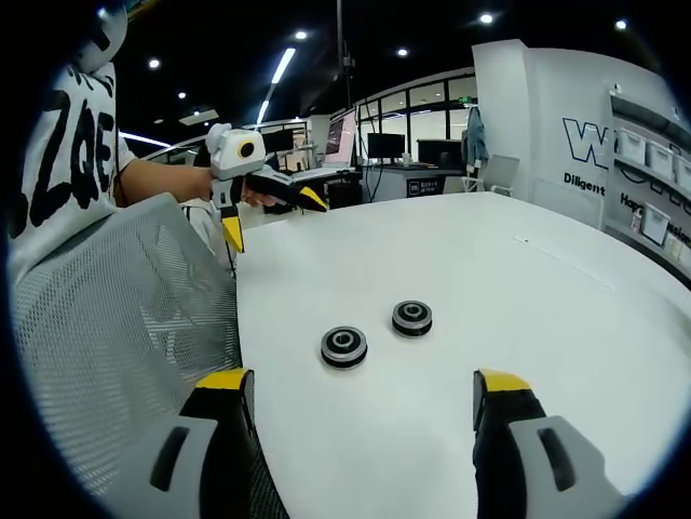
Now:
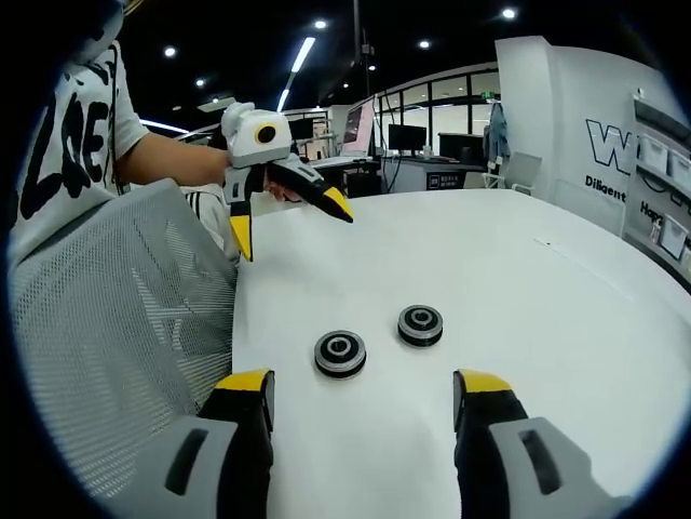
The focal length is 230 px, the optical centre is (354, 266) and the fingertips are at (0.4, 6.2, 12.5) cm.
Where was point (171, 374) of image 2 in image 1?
[174, 383]
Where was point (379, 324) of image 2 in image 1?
[375, 319]
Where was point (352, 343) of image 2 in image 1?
[354, 336]
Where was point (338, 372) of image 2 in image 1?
[343, 362]
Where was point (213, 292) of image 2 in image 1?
[211, 304]
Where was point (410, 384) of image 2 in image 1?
[408, 369]
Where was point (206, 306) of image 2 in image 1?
[206, 318]
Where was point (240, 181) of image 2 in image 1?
[225, 190]
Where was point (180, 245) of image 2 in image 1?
[177, 259]
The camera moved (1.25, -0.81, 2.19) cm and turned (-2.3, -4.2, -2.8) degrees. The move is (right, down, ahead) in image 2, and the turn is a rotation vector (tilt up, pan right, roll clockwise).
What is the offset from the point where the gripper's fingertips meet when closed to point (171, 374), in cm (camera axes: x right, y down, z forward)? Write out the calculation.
In image 1: (174, 383)
Lens distortion: too large to triangulate
Depth ≈ 13.2 cm
Right of the camera ≈ -15.7 cm
Down from the camera ≈ 9.3 cm
Offset = (right, down, depth) - fingertips = (-15.7, 9.3, 13.2) - (0.4, 6.2, 12.5) = (-16.1, 3.1, 0.7) cm
If I closed now, would that point be between the fingertips? no
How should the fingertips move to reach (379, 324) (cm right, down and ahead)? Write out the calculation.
In image 1: (375, 319)
Lens distortion: small
Corrected for the turn = (375, 319) rotated by (2.3, 4.2, 2.8) degrees = (389, 311)
Parallax in y = 311 - 324 = -13 px
Pixels from centre = 311 - 266 = 45 px
Depth = (focal length · move down - pixels from centre · move ahead) / parallax = (230 · (-0.81) - 45 · 2.19) / (-13) = (-186.3 - 98.55) / (-13) = -284.85 / (-13) = 21.9 cm
Right of the camera ≈ 2.4 cm
Down from the camera ≈ 5.7 cm
Offset = (right, down, depth) - fingertips = (2.4, 5.7, 21.9) - (0.4, 6.2, 12.5) = (2.0, -0.5, 9.4) cm
If I closed now, would that point be between the fingertips? no
